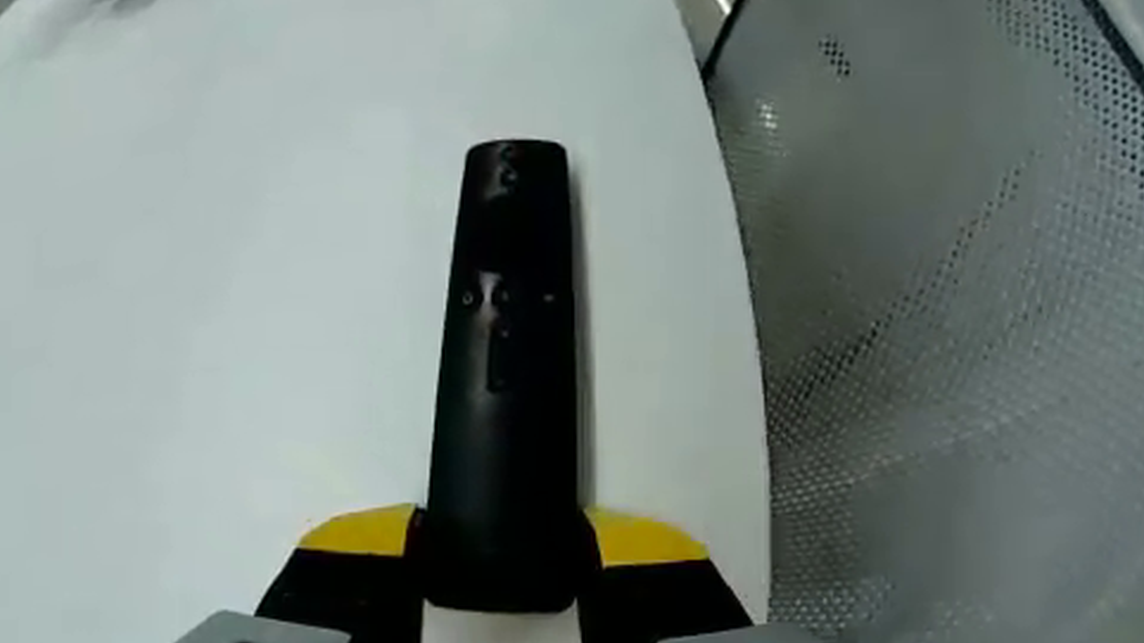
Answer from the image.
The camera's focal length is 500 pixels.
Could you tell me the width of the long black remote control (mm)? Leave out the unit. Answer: 34
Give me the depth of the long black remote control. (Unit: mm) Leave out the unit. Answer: 101
